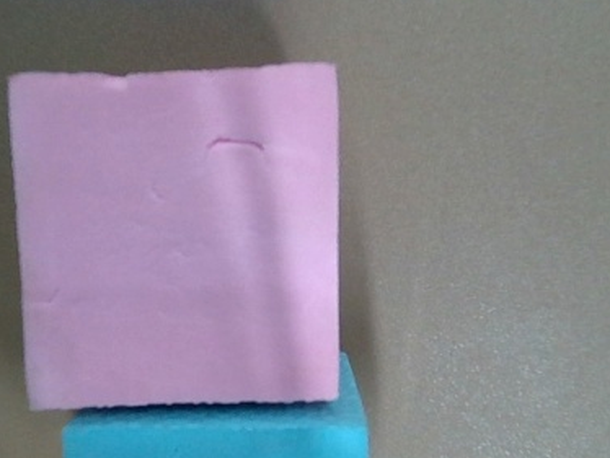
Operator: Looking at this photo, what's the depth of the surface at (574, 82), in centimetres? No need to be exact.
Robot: The depth is 17cm.
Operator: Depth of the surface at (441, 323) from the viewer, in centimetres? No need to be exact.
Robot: Estimated at 18cm.
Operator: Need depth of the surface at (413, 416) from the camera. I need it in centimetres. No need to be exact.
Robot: Around 18cm.
